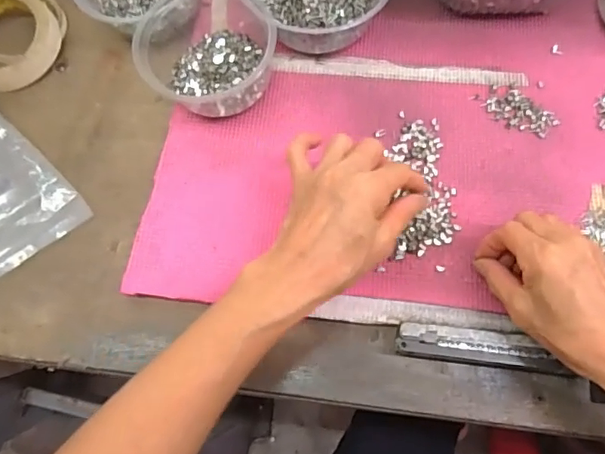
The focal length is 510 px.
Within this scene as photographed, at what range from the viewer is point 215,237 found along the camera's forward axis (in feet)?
1.378

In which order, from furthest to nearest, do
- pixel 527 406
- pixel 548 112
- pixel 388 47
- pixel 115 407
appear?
pixel 388 47 → pixel 548 112 → pixel 527 406 → pixel 115 407

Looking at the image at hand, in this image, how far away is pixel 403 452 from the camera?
56.9 centimetres

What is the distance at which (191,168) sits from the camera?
44.4cm

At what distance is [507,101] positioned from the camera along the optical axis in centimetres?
43.2

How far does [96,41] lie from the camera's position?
510 millimetres

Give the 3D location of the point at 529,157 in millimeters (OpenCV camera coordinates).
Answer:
(196, -59, 415)

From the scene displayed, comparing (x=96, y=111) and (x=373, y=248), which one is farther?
(x=96, y=111)

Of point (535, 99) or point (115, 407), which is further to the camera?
point (535, 99)

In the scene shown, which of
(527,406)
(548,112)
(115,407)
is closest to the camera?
(115,407)

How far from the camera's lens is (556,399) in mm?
361

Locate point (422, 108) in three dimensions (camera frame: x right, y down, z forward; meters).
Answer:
(0.108, -0.106, 0.441)

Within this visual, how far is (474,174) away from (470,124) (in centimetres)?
4.8

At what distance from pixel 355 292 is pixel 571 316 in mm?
154

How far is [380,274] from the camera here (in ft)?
1.291

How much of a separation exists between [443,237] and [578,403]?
0.511ft

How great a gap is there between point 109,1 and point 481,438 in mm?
952

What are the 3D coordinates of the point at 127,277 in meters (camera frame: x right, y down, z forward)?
(-0.134, 0.039, 0.411)

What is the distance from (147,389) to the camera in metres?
0.307

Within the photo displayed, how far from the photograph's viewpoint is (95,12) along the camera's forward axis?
1.550 ft

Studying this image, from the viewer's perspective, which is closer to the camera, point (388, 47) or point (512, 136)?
point (512, 136)

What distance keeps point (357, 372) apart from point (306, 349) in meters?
0.043

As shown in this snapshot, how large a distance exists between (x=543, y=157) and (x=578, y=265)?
145 mm
